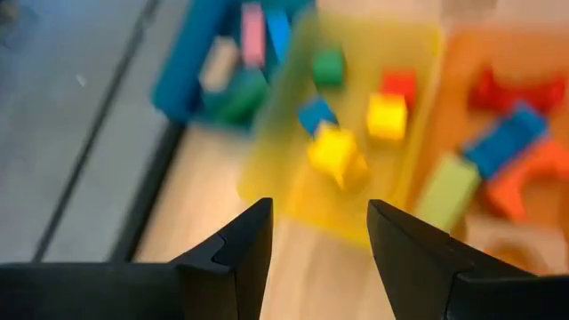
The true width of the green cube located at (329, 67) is 3.2 cm.
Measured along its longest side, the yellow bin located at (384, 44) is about 19.3 cm.
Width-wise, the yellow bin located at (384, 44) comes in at 13.0 cm.
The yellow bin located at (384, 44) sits 26.3 cm from the camera.
